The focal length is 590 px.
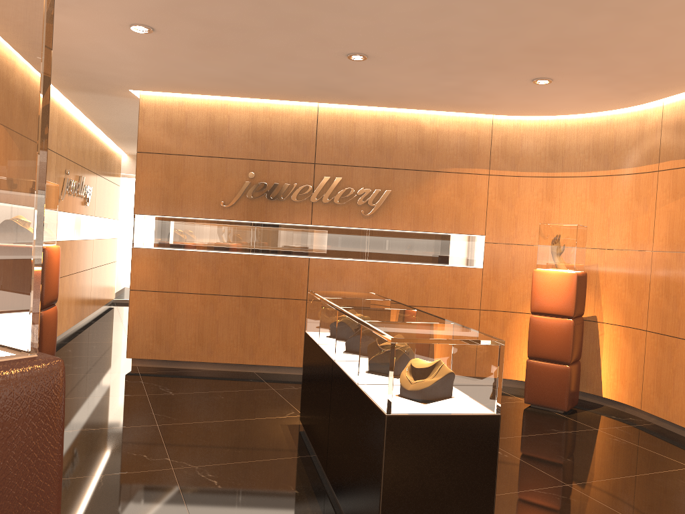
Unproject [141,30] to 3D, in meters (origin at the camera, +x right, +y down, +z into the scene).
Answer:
(-1.66, -1.86, 4.88)

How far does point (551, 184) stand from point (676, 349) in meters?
2.34

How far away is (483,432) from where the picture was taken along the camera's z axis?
9.75ft

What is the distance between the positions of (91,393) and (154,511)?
279cm

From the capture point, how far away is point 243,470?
4238 mm

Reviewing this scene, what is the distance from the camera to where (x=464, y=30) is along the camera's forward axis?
4458 millimetres

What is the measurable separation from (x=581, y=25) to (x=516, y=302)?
149 inches

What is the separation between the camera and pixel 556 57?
195 inches

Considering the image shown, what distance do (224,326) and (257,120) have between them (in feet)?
8.31

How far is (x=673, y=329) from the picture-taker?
5839 millimetres

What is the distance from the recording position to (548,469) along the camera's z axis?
4.62 m

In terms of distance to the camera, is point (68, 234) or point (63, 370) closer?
point (63, 370)

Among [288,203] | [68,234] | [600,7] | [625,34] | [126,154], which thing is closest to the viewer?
[600,7]

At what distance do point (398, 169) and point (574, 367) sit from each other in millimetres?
3016

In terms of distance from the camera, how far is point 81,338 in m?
8.85

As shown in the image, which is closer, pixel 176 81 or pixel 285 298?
pixel 176 81

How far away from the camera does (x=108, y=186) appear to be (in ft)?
38.2

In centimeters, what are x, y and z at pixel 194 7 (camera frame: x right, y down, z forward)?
(-108, -182, 433)

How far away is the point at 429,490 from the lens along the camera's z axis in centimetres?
292

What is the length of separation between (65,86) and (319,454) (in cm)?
535

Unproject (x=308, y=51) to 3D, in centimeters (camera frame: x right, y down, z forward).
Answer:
(-29, -179, 517)

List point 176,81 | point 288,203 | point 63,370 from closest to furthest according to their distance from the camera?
point 63,370 < point 176,81 < point 288,203
